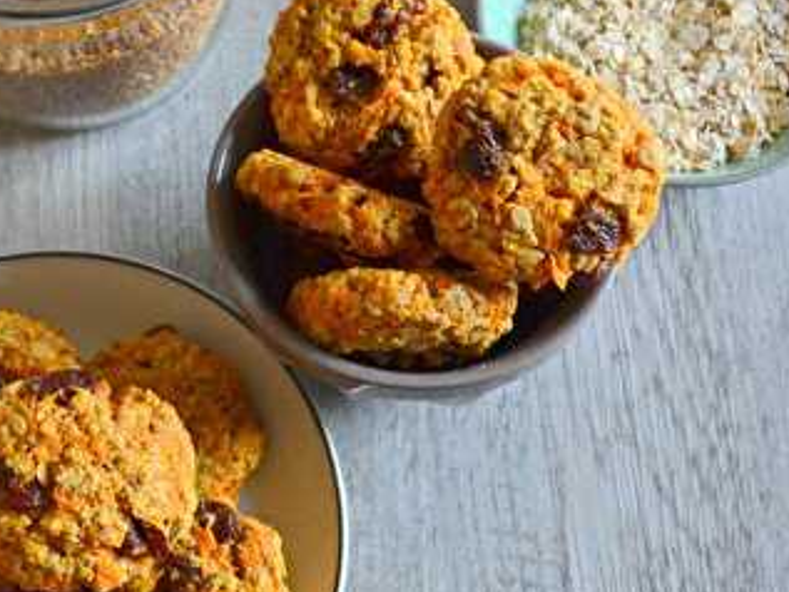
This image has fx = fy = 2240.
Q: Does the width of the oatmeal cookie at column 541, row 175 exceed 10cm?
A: no
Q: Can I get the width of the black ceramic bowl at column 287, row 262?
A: 9.7cm
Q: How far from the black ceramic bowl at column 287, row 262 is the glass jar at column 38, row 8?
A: 9.7cm
